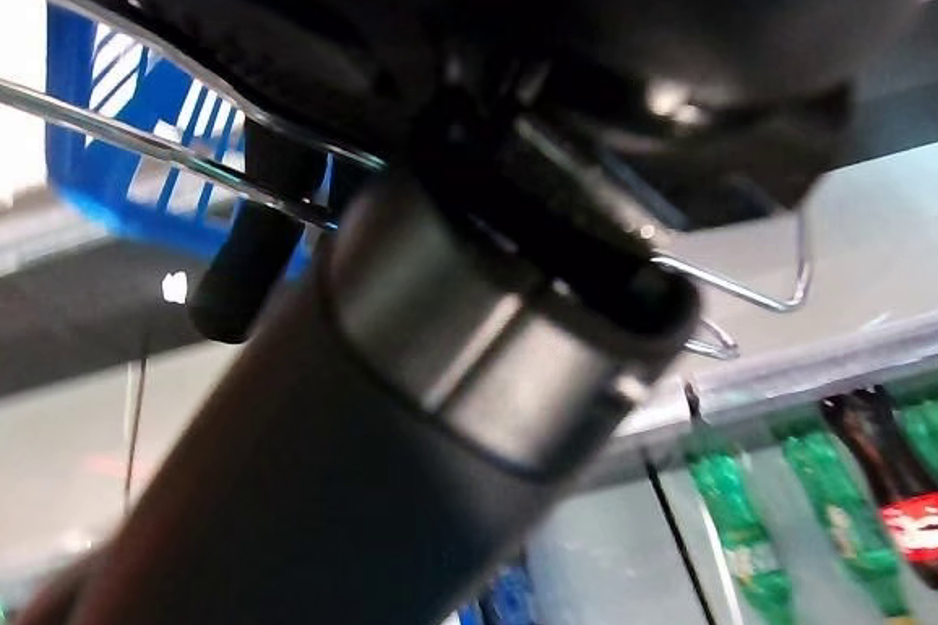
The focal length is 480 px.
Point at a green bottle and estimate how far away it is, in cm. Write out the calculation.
Pixel: (750, 554)
Edge pixels: (729, 568), (772, 548)
Apparent size = sqrt((772 - 729)**2 + (568 - 548)**2) = 47 px
True size ~ 5.5 cm
Depth = focal length * true size / apparent size = 480 * 5.5 / 47 = 56.2 cm
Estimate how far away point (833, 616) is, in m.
0.566
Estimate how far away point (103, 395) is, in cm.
83.8
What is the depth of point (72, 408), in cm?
83.7
